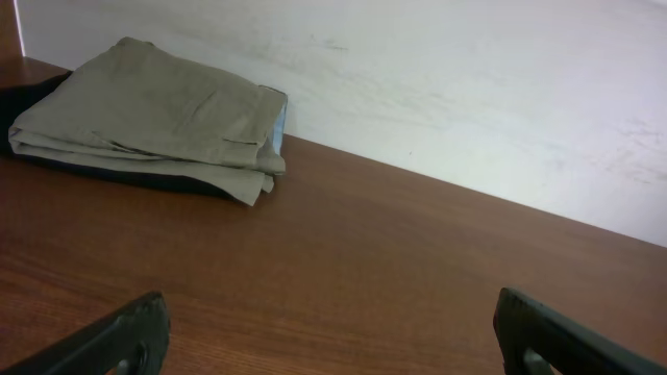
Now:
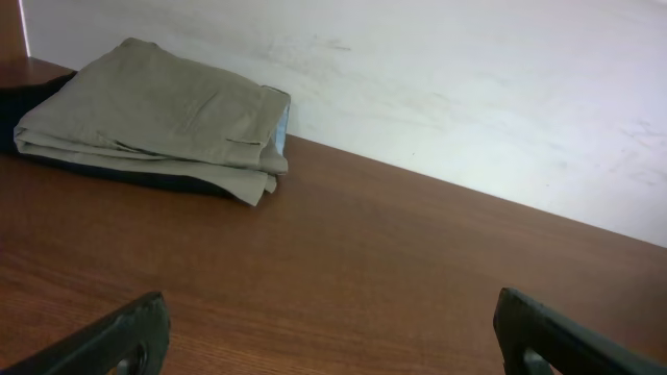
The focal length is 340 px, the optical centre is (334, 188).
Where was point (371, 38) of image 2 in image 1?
[368, 37]
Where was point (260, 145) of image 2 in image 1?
[256, 145]
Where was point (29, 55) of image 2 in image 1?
[24, 55]
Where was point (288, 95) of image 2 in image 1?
[285, 95]
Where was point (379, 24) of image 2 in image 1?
[376, 24]
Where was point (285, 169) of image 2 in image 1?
[282, 169]
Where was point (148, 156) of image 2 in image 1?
[144, 156]
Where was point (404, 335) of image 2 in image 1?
[402, 335]
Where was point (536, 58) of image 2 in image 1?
[532, 58]
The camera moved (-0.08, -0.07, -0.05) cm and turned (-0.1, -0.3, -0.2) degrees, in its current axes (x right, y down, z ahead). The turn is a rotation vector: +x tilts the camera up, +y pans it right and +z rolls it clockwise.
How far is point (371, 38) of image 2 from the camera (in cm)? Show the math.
Match in image 1: (368, 37)
Lens distortion: small
Without the rotation = (368, 37) rotated by (0.1, 0.3, 0.2) degrees = (370, 36)
Parallax in y = 36 - 38 = -2 px, too small to triangulate
Depth by eye ~ 53.7 cm
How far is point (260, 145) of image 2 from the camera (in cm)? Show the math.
Match in image 1: (256, 145)
Lens distortion: small
Without the rotation = (256, 145) rotated by (0.1, 0.3, 0.2) degrees = (258, 144)
Parallax in x = 258 - 260 = -2 px, too small to triangulate
Depth by eye ~ 43.1 cm
